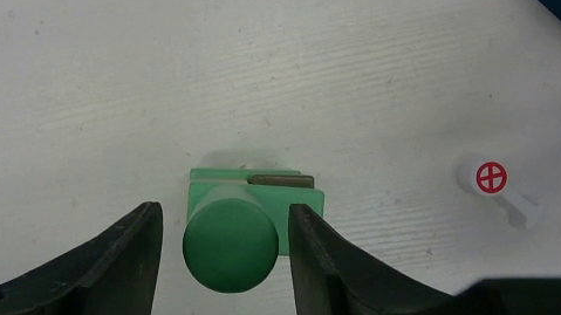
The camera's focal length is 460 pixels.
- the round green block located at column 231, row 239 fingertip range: 14 millimeters
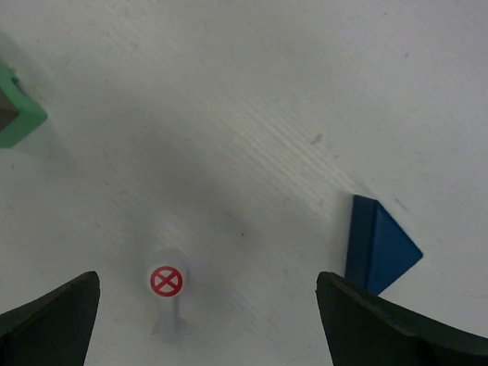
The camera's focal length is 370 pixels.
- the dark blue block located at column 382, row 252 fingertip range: 91 millimeters
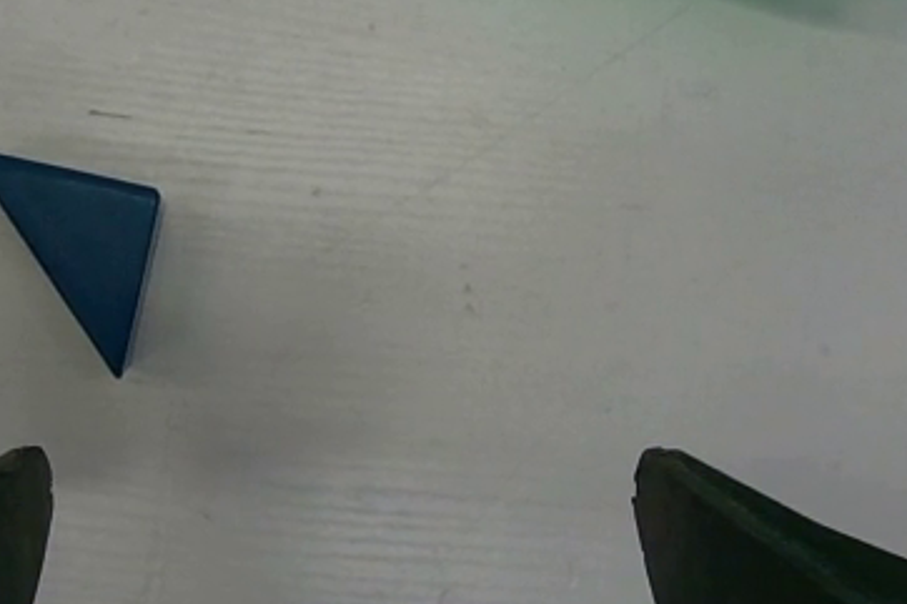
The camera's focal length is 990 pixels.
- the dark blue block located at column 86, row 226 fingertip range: 83 millimeters
